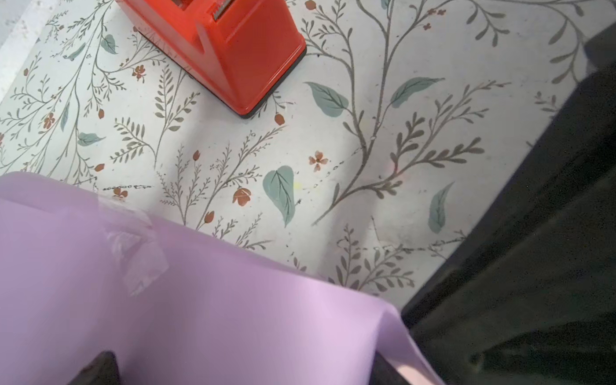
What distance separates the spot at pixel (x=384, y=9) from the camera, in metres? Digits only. 0.194
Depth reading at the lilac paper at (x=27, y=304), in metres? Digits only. 0.086
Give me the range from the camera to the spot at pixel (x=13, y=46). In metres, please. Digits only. 0.283
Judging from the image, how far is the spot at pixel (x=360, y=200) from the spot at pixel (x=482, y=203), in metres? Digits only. 0.051
